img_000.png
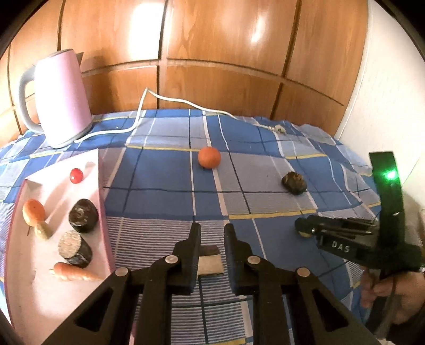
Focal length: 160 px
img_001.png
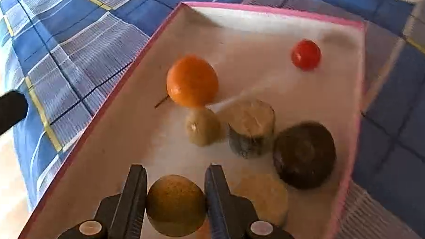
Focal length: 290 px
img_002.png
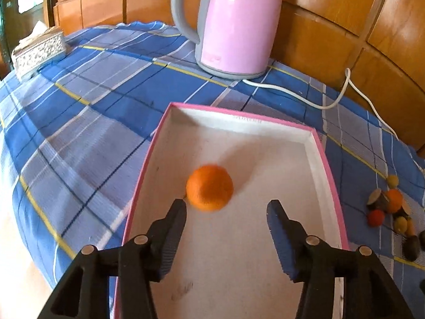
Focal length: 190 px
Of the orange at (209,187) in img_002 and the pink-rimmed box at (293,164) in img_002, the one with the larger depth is the pink-rimmed box.
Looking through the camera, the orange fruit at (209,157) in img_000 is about 26.3 centimetres away.
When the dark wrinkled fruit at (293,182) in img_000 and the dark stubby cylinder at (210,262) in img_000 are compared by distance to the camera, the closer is the dark stubby cylinder.
